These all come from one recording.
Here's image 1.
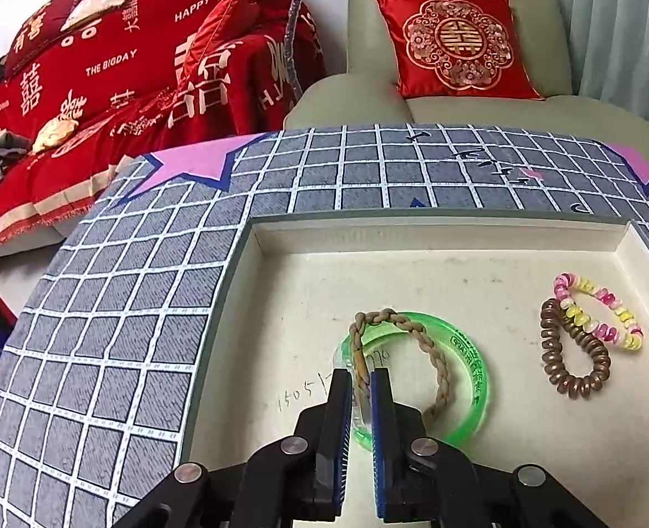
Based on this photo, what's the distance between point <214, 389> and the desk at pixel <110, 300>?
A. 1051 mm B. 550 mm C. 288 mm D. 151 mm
D
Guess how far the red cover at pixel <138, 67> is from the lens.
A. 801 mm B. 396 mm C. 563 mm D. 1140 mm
D
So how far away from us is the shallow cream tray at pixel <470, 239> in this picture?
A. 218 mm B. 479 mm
A
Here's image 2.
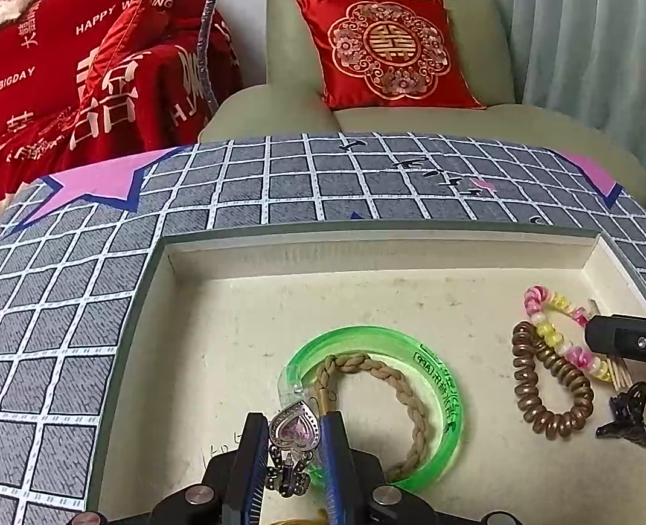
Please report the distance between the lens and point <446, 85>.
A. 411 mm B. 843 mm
B
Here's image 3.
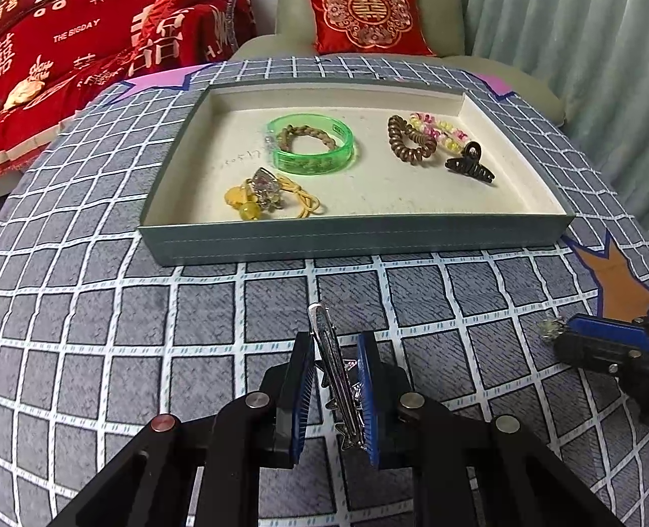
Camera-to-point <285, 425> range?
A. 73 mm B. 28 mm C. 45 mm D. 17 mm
A
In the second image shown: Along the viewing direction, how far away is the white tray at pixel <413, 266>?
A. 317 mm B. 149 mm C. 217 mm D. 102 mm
C
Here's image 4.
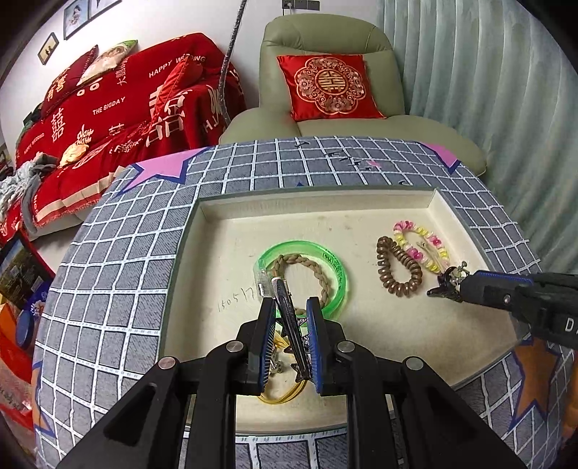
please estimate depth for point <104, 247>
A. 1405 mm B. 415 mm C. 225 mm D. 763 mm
C
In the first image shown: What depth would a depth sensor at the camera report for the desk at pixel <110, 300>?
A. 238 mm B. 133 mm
A
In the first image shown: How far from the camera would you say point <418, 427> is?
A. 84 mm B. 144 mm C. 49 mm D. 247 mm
A
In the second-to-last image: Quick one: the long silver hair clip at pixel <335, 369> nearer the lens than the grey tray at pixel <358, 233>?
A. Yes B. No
A
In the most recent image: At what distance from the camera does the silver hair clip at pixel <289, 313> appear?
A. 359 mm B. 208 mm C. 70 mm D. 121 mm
D
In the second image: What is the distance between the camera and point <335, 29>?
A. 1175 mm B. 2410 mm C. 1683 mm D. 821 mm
D
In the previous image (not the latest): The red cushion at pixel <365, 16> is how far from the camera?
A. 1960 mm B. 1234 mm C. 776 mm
C
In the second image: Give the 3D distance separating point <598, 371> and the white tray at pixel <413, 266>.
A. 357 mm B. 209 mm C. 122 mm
C
